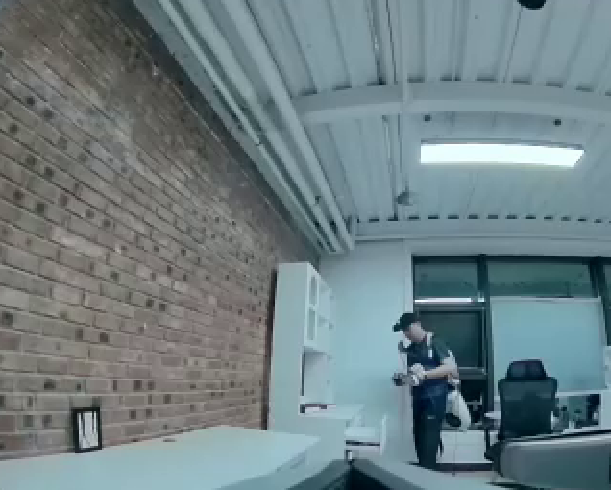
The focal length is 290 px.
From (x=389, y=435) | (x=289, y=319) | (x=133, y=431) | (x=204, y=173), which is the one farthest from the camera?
(x=389, y=435)

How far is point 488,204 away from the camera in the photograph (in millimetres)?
2945

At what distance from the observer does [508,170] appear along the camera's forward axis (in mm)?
2436

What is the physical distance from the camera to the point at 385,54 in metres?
1.728

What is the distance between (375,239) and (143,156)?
268.5 centimetres

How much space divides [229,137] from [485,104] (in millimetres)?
1652

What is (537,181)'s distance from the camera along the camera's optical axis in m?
2.471

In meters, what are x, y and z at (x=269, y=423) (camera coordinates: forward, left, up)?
(1.849, 0.293, -1.275)

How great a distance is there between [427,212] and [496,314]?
1497 millimetres

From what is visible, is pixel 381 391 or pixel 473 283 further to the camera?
pixel 473 283

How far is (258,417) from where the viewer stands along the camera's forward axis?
1.872 meters

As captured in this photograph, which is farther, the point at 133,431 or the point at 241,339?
the point at 241,339

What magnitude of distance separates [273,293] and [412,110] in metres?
1.698

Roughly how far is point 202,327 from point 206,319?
0.055 m

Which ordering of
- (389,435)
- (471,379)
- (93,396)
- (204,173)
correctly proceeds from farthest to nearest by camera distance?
1. (471,379)
2. (389,435)
3. (204,173)
4. (93,396)

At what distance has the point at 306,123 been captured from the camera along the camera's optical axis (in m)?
2.072

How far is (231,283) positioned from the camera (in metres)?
1.848

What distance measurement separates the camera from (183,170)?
1.522m

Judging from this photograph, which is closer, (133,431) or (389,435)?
(133,431)

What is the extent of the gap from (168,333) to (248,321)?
0.750 m

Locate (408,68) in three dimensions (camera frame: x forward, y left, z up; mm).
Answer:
(1814, -632, 1204)

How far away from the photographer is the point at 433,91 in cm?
178.1

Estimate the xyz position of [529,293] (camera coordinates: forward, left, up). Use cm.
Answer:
(298.4, -277.6, -46.6)
